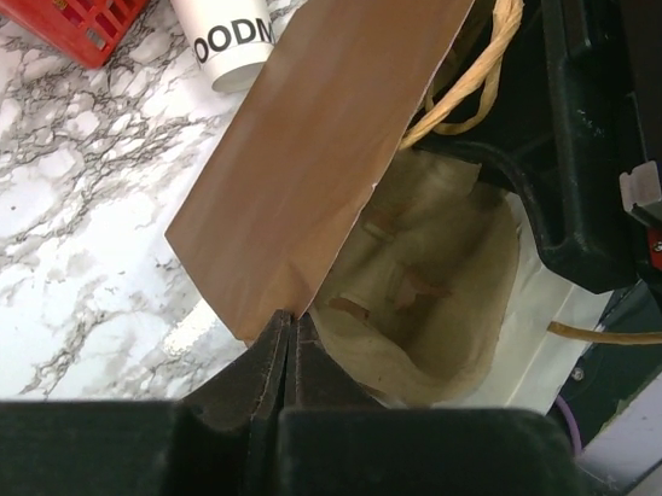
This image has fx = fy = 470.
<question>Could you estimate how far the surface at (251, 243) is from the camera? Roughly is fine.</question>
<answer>0.19 meters.</answer>
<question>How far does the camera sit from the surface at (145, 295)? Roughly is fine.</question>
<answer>0.41 meters.</answer>
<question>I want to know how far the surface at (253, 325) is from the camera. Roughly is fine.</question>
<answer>0.17 meters.</answer>
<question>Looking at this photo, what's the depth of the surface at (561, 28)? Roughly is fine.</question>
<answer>0.12 meters.</answer>
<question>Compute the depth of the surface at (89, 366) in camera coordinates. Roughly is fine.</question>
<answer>0.40 meters.</answer>
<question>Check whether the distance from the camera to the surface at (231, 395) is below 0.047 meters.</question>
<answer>No.</answer>
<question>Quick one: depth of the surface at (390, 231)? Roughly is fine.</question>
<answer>0.23 meters.</answer>
